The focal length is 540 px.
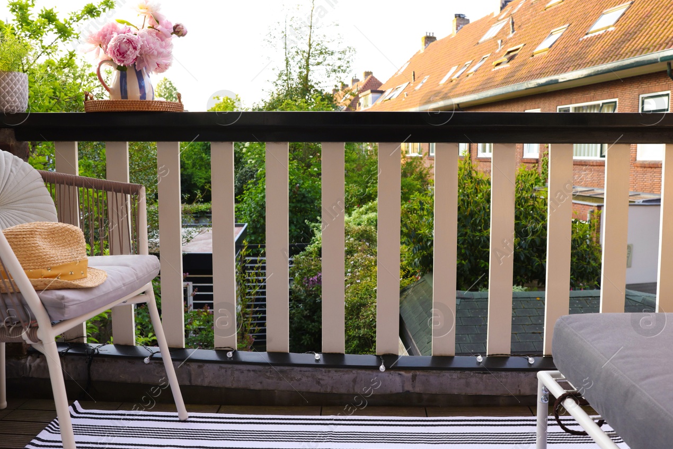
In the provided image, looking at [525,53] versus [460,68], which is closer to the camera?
[525,53]

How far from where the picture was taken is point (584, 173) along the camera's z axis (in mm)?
11624

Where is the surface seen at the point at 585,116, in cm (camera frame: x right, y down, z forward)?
(79, -34, 171)

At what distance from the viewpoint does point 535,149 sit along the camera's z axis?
1323 cm

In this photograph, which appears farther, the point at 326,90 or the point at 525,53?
the point at 525,53

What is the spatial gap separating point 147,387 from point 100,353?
0.20 m

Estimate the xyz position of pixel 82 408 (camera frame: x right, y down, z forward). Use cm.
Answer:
(-84, 61, 179)

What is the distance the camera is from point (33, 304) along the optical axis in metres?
1.08

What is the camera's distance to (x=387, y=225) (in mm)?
1810

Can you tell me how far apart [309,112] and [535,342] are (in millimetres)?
1433

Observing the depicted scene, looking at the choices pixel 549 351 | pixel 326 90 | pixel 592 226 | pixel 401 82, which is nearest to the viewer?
pixel 549 351

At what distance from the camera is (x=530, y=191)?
17.5ft

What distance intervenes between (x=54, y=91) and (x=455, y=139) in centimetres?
291

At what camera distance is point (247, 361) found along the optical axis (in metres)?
1.83

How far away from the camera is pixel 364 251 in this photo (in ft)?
22.4

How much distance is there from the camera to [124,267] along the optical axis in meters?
1.41

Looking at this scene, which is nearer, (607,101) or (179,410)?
(179,410)

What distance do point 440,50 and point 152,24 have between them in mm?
18894

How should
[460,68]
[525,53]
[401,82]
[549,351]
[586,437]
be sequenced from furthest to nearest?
[401,82], [460,68], [525,53], [549,351], [586,437]

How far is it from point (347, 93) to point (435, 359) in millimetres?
8752

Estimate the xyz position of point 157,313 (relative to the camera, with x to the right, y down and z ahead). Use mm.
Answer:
(-515, 255, 1556)

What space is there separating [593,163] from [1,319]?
12.0 m

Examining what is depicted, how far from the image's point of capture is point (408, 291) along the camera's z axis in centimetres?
515
